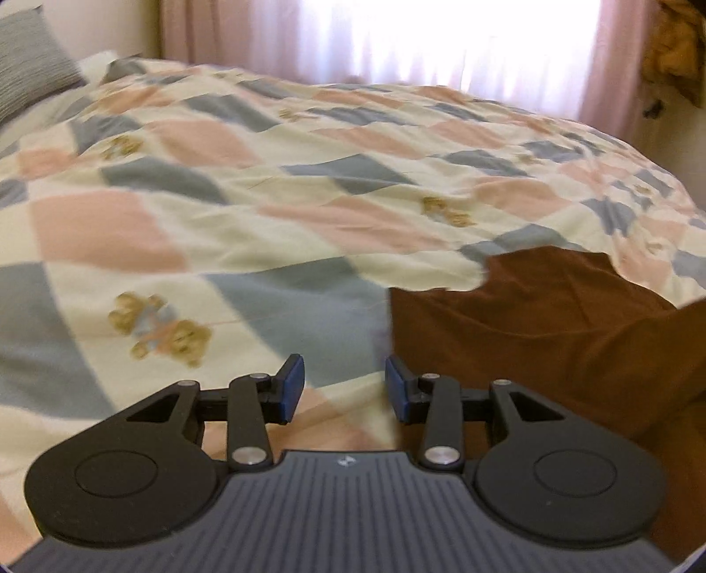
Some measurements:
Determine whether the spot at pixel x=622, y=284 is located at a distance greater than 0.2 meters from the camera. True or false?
true
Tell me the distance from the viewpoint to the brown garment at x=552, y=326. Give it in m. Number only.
0.269
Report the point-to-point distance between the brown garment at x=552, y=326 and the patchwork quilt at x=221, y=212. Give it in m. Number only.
0.352
